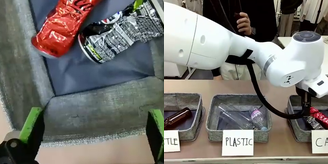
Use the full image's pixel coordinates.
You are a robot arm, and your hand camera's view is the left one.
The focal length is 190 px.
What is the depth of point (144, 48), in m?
0.26
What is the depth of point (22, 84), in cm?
26.9
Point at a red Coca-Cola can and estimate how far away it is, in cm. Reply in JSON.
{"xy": [68, 12], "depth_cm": 23.7}
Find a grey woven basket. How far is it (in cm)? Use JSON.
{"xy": [9, 32], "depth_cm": 26.9}
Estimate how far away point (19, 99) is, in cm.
25.2
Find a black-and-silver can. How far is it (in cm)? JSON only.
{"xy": [124, 30], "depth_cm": 22.3}
